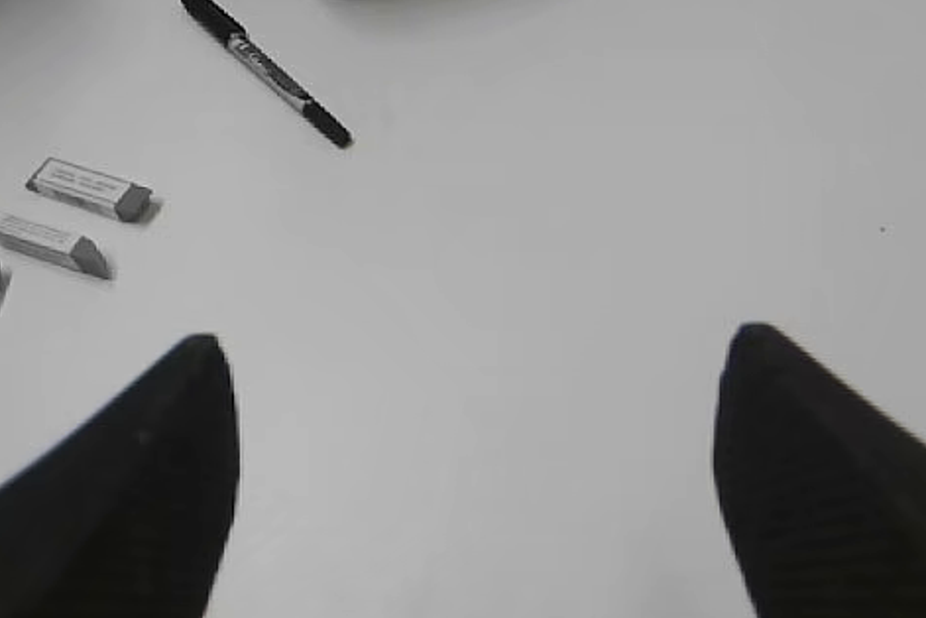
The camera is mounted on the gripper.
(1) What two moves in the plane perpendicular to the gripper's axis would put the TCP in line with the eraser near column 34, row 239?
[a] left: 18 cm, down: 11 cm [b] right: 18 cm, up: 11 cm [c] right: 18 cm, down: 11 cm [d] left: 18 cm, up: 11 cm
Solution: a
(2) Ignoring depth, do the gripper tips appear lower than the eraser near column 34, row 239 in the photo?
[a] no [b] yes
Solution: b
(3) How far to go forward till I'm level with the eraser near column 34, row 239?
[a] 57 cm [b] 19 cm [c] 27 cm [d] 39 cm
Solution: c
